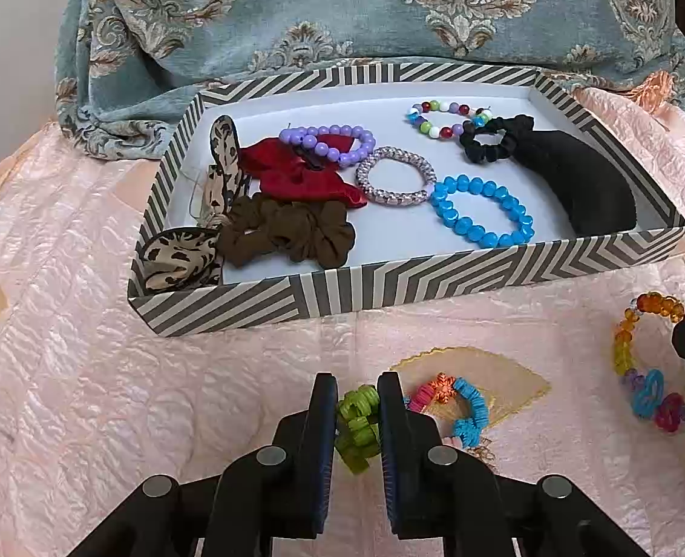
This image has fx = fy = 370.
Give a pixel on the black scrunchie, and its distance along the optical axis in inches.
(492, 140), 10.4 inches
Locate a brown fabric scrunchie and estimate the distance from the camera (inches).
(292, 234), 7.3 inches
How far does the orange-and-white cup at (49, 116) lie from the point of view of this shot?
No orange-and-white cup in this image
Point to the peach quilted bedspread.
(56, 397)
